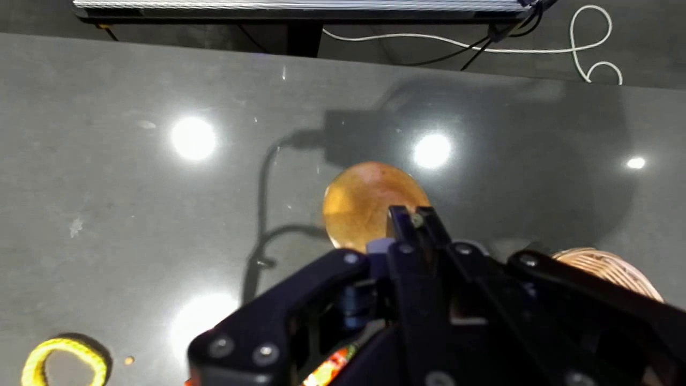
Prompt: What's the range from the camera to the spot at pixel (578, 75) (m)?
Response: Roughly 1.528 meters.

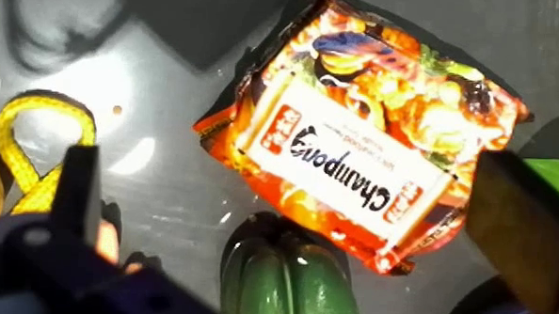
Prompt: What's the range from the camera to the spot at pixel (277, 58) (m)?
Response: Roughly 0.386 meters.

